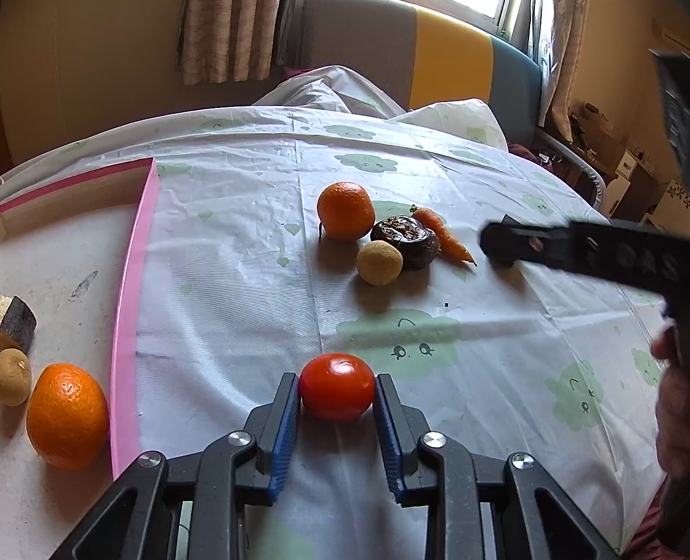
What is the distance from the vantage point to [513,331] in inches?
6.51

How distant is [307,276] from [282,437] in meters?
0.10

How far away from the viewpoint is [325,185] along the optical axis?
0.25m

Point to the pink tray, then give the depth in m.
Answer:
(134, 303), 0.123 m

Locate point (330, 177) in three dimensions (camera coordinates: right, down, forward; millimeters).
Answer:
(-12, -93, 261)

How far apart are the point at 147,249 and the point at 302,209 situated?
0.11 metres

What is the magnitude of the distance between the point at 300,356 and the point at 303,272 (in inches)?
2.18

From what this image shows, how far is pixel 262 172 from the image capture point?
0.25 m

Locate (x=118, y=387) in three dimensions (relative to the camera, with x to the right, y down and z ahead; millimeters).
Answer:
(-80, 36, 78)

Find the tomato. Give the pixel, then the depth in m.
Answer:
(338, 387), 0.103 m

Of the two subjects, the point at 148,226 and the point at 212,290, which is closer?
the point at 212,290

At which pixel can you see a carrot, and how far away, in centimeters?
(445, 237), 20.3 centimeters

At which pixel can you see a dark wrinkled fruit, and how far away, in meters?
[405, 243], 0.174 meters

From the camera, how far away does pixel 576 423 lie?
12.1 cm

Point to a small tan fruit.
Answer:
[11, 376]

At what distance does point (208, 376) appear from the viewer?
11.5 cm

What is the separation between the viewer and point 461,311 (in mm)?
171

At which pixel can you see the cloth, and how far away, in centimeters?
[244, 263], 16.8 centimeters

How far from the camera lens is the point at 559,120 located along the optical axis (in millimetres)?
1051

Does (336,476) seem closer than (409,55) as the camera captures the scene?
Yes

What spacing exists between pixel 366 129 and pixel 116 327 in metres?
0.38

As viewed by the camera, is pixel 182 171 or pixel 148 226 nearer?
pixel 148 226

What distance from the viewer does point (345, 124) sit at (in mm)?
377
